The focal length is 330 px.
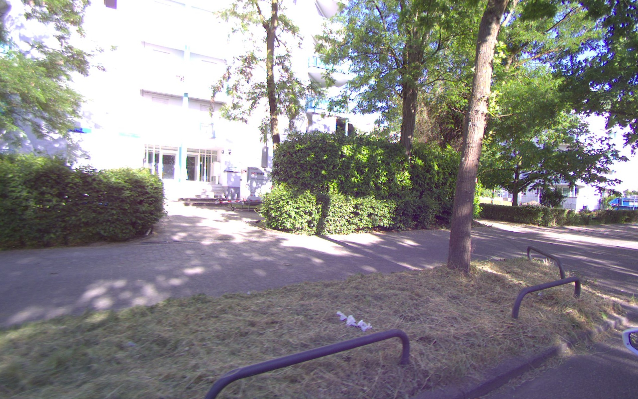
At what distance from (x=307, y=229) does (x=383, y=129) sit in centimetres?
701

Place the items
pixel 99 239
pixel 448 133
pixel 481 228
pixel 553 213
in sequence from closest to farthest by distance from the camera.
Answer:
pixel 99 239 < pixel 481 228 < pixel 448 133 < pixel 553 213

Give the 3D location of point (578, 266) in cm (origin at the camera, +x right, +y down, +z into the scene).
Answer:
(556, 135, 708)

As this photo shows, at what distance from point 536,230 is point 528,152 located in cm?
986

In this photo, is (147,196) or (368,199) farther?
(368,199)

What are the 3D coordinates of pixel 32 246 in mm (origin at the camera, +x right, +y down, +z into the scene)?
(-5353, 798, 6068)

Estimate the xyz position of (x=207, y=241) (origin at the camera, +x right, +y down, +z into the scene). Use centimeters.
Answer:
(-257, 86, 736)

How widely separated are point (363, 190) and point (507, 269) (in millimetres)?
5530

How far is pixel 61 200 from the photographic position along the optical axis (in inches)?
240

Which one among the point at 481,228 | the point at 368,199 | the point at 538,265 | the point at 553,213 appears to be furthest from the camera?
the point at 553,213

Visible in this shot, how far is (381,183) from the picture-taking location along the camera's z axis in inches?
433

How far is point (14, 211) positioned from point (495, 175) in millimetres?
28159

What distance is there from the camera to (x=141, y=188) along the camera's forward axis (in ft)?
23.3

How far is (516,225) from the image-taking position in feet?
48.0

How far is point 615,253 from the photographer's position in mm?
8719

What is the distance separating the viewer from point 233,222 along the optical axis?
418 inches

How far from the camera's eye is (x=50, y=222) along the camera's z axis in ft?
19.8

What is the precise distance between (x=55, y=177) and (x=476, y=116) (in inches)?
288

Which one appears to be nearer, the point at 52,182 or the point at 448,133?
the point at 52,182

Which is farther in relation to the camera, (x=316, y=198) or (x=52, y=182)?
(x=316, y=198)

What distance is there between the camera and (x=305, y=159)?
10.1 metres

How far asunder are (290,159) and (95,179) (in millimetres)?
5278

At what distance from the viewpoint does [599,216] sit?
69.6 feet
